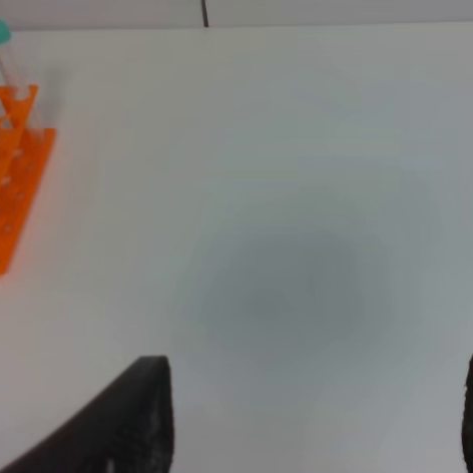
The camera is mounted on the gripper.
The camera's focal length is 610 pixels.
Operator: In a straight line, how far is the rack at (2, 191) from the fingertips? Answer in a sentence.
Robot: The gap between the jaw tips and the rack at (2, 191) is about 435 mm.
